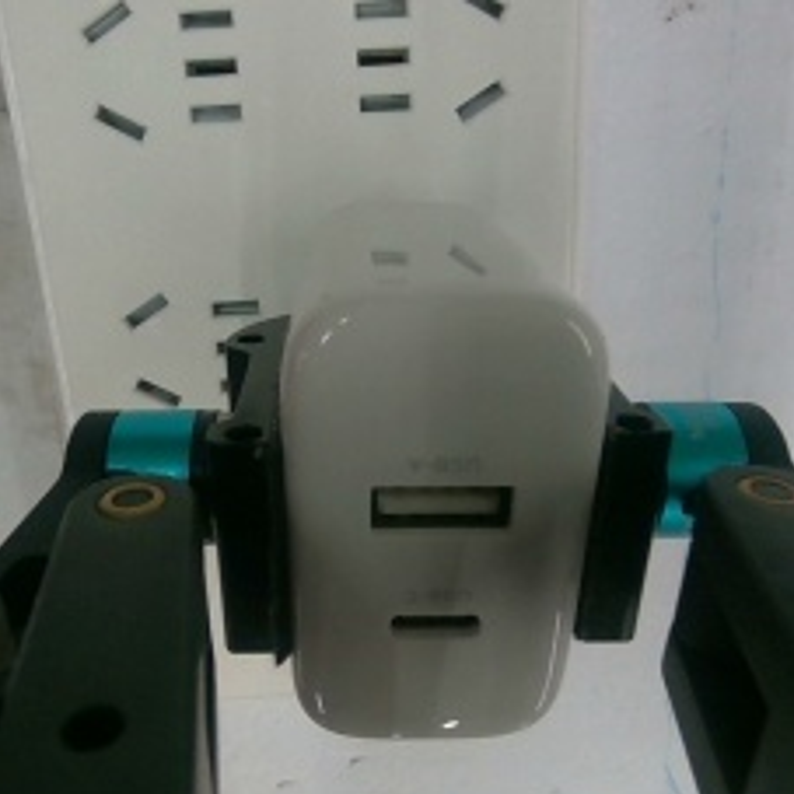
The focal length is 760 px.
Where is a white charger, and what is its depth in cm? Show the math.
Location: (445, 362)
Edge pixels: (288, 470), (596, 470)
Size in pixels = 596 - 288 = 308 px
True size ≈ 3.3 cm
Depth = focal length × true size / size in pixels = 760 × 3.3 / 308 = 8.1 cm
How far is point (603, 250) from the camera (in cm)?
14.9
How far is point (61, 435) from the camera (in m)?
0.158
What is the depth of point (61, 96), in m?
0.111
